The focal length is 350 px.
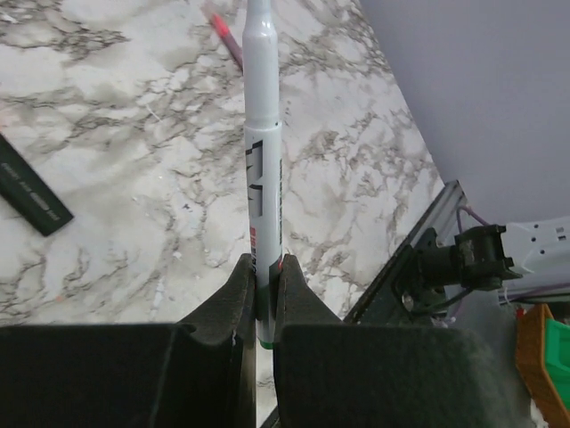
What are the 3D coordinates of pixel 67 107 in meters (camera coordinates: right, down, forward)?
(-0.177, -0.089, 0.277)

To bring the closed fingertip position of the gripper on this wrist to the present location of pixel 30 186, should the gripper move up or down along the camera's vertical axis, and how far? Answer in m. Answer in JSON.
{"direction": "up", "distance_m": 0.040}

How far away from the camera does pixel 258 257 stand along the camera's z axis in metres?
0.11

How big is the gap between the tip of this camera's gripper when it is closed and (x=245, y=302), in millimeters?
56

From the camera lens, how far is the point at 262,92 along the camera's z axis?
0.268ft

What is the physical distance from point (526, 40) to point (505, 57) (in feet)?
0.13

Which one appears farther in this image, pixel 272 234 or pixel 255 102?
pixel 272 234

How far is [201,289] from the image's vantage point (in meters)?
0.32

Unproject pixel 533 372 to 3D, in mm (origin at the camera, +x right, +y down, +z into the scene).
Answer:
(511, 319, 717)

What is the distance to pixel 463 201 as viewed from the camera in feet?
2.64

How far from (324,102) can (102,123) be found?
0.33 m

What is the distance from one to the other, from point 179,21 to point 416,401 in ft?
1.43

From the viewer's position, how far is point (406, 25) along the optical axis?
71.6 cm

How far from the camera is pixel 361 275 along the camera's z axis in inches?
19.07

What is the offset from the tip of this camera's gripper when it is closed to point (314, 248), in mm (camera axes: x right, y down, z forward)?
(40, 18, 284)

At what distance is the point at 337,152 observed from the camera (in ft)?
1.71

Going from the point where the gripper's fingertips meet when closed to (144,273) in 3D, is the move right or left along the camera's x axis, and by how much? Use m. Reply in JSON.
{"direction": "left", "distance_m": 0.111}

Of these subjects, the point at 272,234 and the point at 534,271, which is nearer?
the point at 272,234

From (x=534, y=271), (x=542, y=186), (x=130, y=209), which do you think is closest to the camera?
(x=130, y=209)

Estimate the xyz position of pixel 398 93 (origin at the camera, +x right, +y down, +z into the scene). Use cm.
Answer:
(23.2, -26.2, 72.8)

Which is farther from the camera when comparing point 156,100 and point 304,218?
point 304,218

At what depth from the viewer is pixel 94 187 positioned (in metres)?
0.28

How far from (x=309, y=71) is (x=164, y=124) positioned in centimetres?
27.5

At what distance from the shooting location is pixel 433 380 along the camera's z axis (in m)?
0.03

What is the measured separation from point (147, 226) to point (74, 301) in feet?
0.26

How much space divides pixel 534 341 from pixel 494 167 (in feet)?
1.26

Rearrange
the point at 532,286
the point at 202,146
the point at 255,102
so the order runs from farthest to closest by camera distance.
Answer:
the point at 532,286 → the point at 202,146 → the point at 255,102
